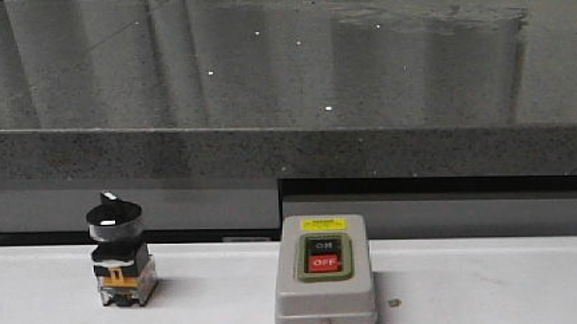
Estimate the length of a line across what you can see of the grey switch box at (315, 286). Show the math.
Physical size ≈ 5.5 cm
Endpoints: (276, 288), (373, 285)
Size in the image = √((373 − 276)² + (288 − 285)²) = 97 px
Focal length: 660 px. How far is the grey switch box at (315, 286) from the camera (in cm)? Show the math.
Distance = focal length × physical size ÷ size in the image = 660 × 5.5 ÷ 97 = 37.4 cm
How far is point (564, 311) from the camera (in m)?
0.436
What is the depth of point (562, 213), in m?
0.525
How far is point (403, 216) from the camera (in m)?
0.527
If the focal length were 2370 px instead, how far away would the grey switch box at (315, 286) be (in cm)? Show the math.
Distance = focal length × physical size ÷ size in the image = 2370 × 5.5 ÷ 97 = 134.4 cm
